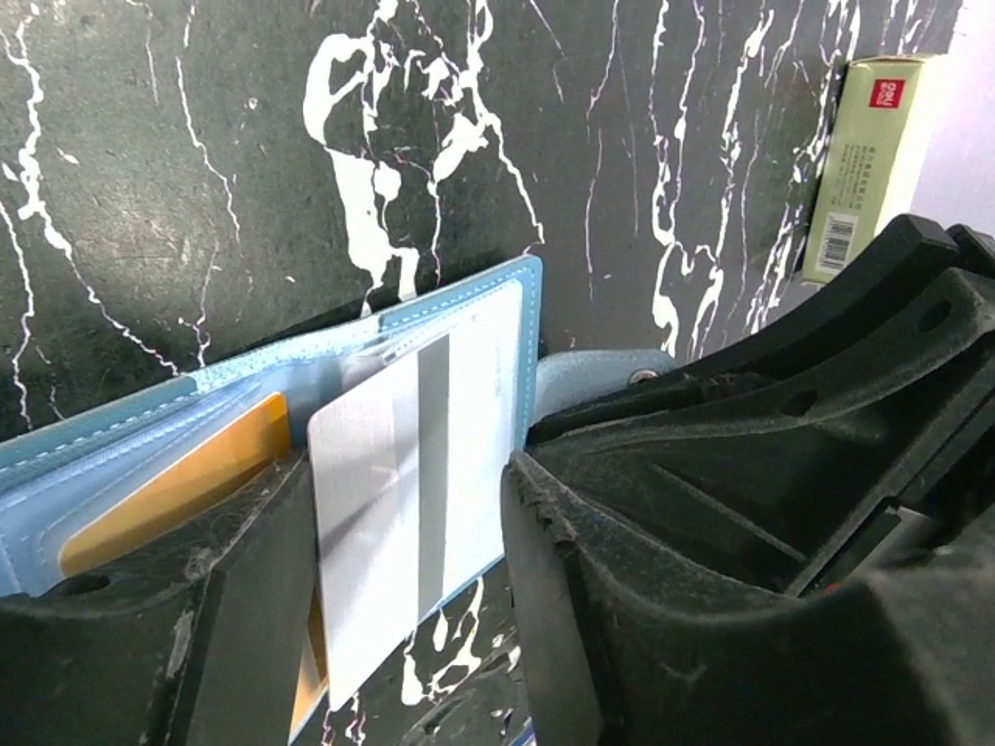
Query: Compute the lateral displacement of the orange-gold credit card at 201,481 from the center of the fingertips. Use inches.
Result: 1.4 to the left
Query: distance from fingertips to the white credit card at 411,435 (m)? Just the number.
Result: 0.013
